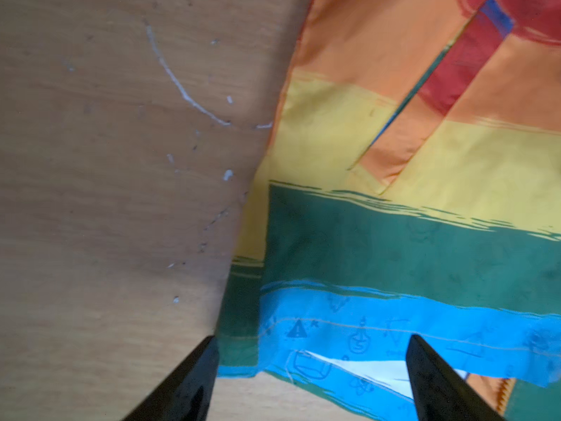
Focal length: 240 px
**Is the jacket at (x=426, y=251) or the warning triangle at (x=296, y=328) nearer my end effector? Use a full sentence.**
From the fingertips, the nearer of the jacket at (x=426, y=251) and the warning triangle at (x=296, y=328) is the warning triangle.

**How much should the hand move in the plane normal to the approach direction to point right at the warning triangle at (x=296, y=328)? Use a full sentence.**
It's 0.3 centimeters to the left and 4.1 centimeters down in the gripper's frame.

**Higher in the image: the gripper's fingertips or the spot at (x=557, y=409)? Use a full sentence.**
In the image, the gripper's fingertips appear higher than the spot at (x=557, y=409).

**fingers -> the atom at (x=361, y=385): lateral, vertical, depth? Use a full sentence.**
To touch the atom at (x=361, y=385), the robot must shift its gripper 4.0 centimeters to the right, 8.1 centimeters down and 2.9 centimeters forward.

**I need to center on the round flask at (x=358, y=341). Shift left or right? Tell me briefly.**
The round flask at (x=358, y=341) lies to the gripper's right.

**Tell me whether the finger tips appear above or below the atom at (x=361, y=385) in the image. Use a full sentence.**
In the image, the finger tips are above the atom at (x=361, y=385).

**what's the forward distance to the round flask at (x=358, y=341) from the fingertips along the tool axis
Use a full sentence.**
Along the gripper's pointing direction, the round flask at (x=358, y=341) lies ahead of the fingertips by 3.7 centimeters.

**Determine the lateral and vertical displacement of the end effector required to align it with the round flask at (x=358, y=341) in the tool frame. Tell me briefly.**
Shift 3.6 centimeters to the right and 5.1 centimeters down.

